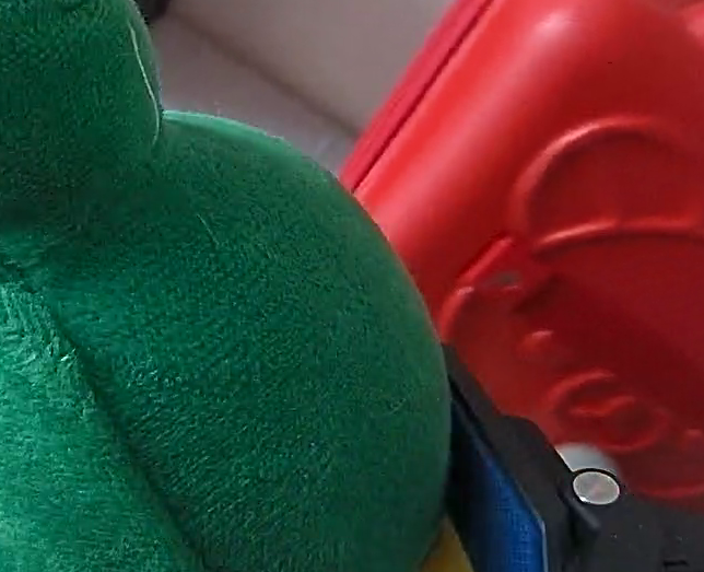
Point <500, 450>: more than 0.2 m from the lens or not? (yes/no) No.
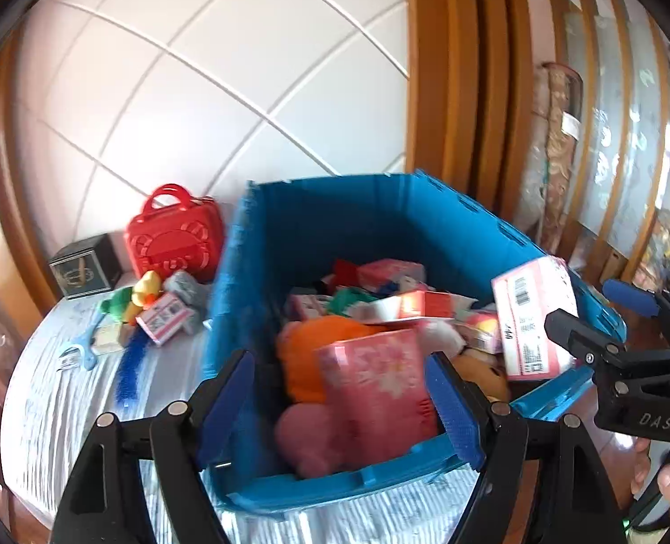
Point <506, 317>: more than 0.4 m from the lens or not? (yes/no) No.
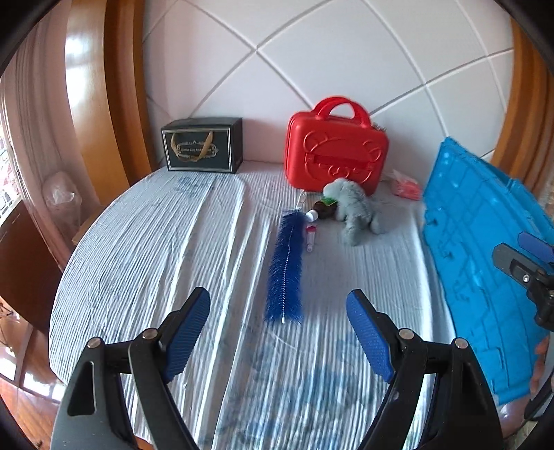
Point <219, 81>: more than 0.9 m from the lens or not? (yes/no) No.
